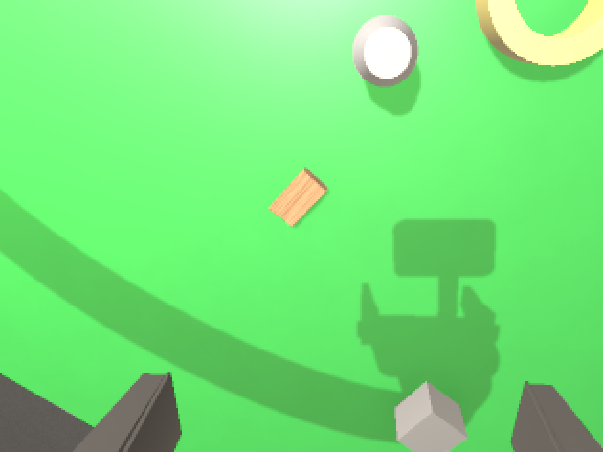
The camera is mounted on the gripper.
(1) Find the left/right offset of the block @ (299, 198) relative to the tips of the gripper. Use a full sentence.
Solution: The left-right offset of the block @ (299, 198) with respect to the end effector is 5.3 cm left.
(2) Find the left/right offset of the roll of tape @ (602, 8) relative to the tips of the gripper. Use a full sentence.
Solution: The left-right offset of the roll of tape @ (602, 8) with respect to the end effector is 18.5 cm right.
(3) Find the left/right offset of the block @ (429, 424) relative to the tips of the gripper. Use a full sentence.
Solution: The left-right offset of the block @ (429, 424) with respect to the end effector is 7.9 cm right.
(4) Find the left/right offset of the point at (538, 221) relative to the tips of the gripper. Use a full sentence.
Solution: The left-right offset of the point at (538, 221) with respect to the end effector is 17.9 cm right.
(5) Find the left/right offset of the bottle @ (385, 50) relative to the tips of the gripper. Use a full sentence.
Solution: The left-right offset of the bottle @ (385, 50) with respect to the end effector is 2.0 cm right.
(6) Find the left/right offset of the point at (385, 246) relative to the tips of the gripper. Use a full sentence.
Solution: The left-right offset of the point at (385, 246) with respect to the end effector is 3.0 cm right.
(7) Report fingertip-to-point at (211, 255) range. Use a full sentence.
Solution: The Euclidean distance from the gripper fingertips to the point at (211, 255) is 42.5 cm.
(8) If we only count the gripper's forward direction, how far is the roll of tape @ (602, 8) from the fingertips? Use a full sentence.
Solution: Ignoring sideways offset, the roll of tape @ (602, 8) is ahead of the fingertips along the gripper's pointing direction by 34.0 cm.
